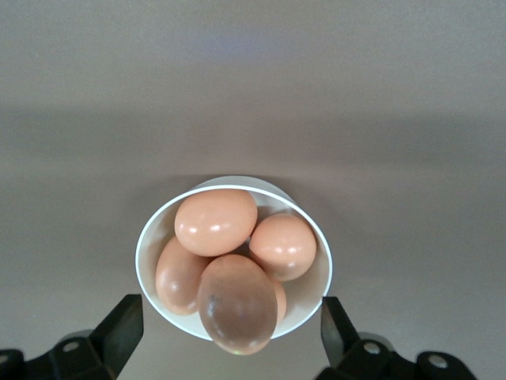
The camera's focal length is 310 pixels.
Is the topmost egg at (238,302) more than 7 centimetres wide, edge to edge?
no

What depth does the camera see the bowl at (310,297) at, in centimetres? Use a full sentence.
The camera sees the bowl at (310,297) at a depth of 19.7 centimetres.

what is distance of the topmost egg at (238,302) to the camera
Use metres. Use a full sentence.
The distance between the lens and the topmost egg at (238,302) is 0.156 metres.

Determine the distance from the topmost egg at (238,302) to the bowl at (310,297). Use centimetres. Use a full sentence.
A string stretched from the topmost egg at (238,302) to the bowl at (310,297) would measure 6.1 centimetres.

